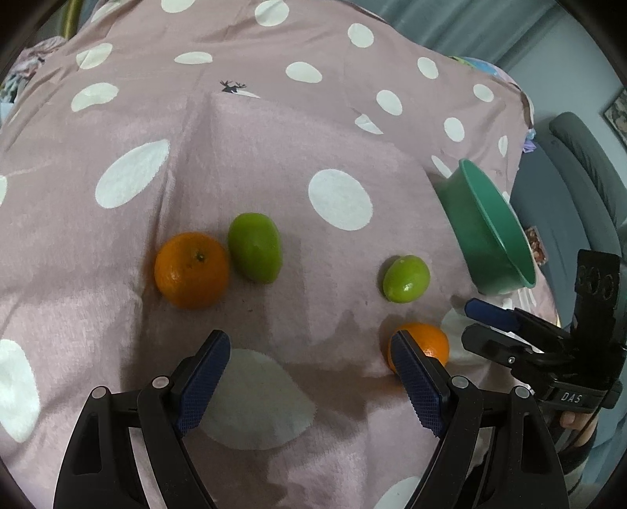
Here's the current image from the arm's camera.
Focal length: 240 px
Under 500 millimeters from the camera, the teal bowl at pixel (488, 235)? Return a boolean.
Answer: True
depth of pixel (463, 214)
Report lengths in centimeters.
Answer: 23.2 centimeters
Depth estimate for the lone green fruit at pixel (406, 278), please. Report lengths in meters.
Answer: 0.178 meters
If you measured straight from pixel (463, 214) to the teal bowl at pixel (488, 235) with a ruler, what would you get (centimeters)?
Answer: 4.0 centimeters
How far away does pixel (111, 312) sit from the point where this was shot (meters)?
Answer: 0.087 meters
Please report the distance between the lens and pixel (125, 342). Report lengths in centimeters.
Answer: 8.4 centimeters
